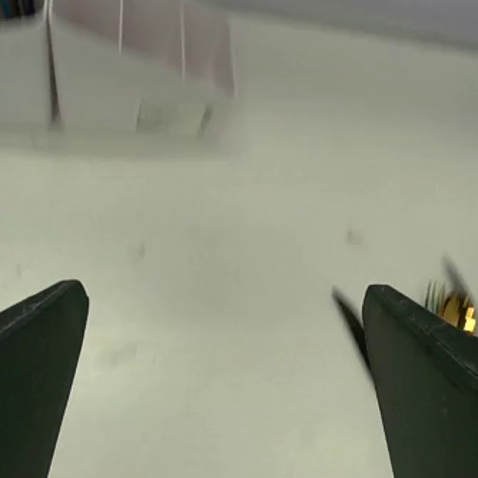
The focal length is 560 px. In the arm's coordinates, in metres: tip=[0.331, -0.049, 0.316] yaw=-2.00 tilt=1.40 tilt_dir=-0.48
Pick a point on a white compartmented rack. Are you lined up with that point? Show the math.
White compartmented rack: pixel (47, 65)
Going straight down, the gripper lands at: (136, 447)
Error right in the picture ~ -0.093 m
Error up in the picture ~ 0.238 m
Picture right, in the arm's axes = (cos(yaw), sin(yaw)) = (cos(-2.00), sin(-2.00)) = (-0.416, -0.909)
Picture up, in the arm's axes = (-sin(yaw), cos(yaw)) = (0.909, -0.416)
Move = error right * picture right + error up * picture up = -0.093 * (-0.416, -0.909) + 0.238 * (0.909, -0.416) = (0.255, -0.014) m
Target = tip + move = (0.331, -0.049) + (0.255, -0.014) = (0.586, -0.063) m
Length of the move = sqrt(0.255**2 + (-0.014)**2) = 0.255 m
Lined up (within 0.02 m)? 0.255 >= 0.02, so no
